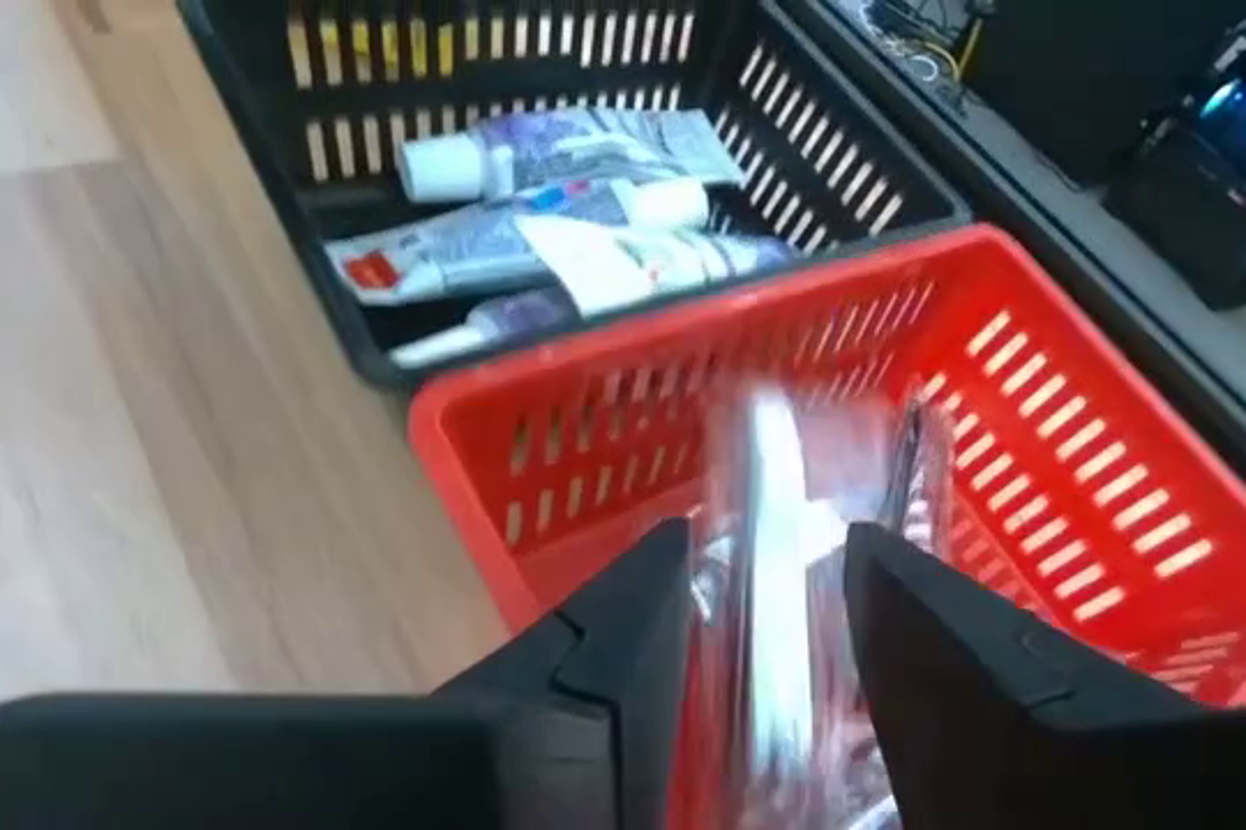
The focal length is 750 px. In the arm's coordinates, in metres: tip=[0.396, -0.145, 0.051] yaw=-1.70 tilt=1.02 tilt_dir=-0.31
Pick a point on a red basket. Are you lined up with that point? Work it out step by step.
Red basket: at (1067, 496)
Spot straight below the gripper: (679, 676)
Gap right in the image: about 0.094 m
Gap up in the image: about 0.047 m
Image right, in the arm's axes = (cos(yaw), sin(yaw)) = (cos(-1.70), sin(-1.70)) = (-0.129, -0.992)
Image up, in the arm's axes = (-sin(yaw), cos(yaw)) = (0.992, -0.129)
Move = gap right * image right + gap up * image up = 0.094 * (-0.129, -0.992) + 0.047 * (0.992, -0.129) = (0.034, -0.099) m
Goal = tip + move = (0.396, -0.145) + (0.034, -0.099) = (0.430, -0.244) m
Distance to move = sqrt(0.034^2 + (-0.099)^2) = 0.105 m
Lined up (within 0.02 m)? 0.105 >= 0.02, so no
